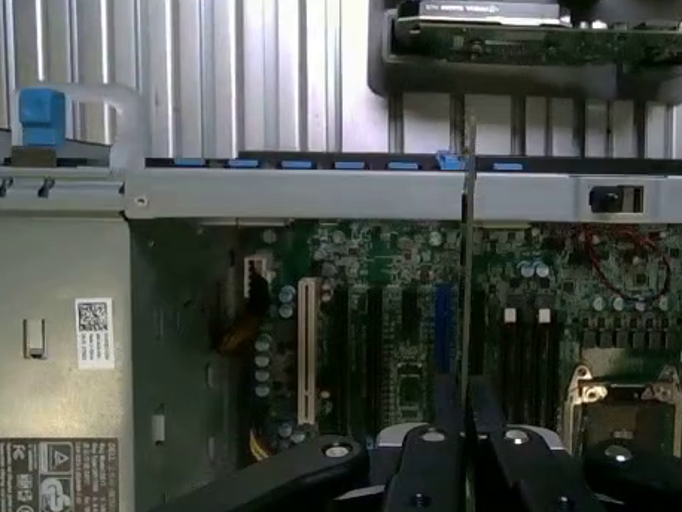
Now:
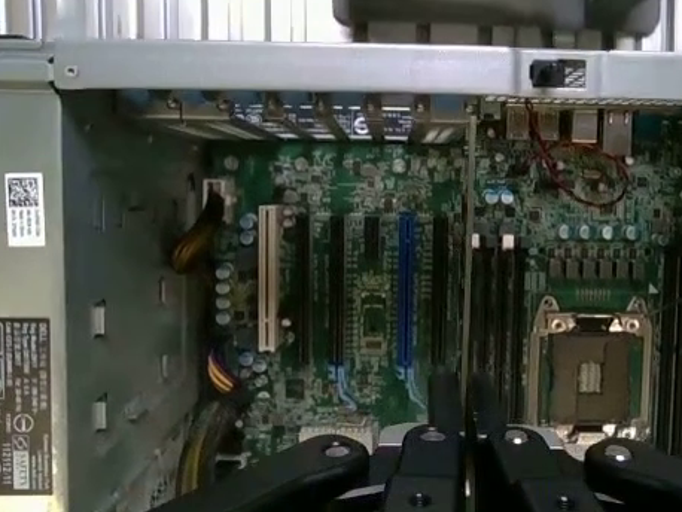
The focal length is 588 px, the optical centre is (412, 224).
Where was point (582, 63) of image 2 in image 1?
[640, 188]
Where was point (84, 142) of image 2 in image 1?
[147, 259]
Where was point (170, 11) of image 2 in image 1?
[206, 83]
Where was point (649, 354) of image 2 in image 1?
[681, 421]
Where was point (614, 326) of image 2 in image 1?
[646, 394]
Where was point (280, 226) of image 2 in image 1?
[319, 300]
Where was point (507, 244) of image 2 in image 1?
[543, 319]
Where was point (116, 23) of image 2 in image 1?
[154, 96]
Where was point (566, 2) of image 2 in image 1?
[600, 75]
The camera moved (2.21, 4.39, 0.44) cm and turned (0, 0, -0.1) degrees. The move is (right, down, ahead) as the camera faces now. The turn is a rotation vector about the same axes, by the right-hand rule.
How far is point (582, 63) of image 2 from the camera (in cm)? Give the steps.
Match in image 1: (640, 188)
Lens distortion: small
Corrected for the turn = (640, 188) rotated by (0, 0, 0.1) degrees = (640, 188)
Shift in y = 188 - 63 = 125 px
Pixels from centre = 188 - 224 = -36 px
Depth = (focal length × move down - pixels from centre × move ahead) / shift = (588 × 4.39 - (-36) × 0.44) / 125 = (2581.32 - (-15.84)) / 125 = 2597.16 / 125 = 20.8 cm
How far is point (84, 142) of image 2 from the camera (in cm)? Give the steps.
Match in image 1: (147, 259)
Lens distortion: small
Corrected for the turn = (147, 259) rotated by (0, 0, 0.1) degrees = (147, 259)
Shift in y = 259 - 142 = 117 px
Pixels from centre = 259 - 224 = 35 px
Depth = (focal length × move down - pixels from centre × move ahead) / shift = (588 × 4.39 - 35 × 0.44) / 117 = (2581.32 - 15.4) / 117 = 2565.92 / 117 = 21.9 cm
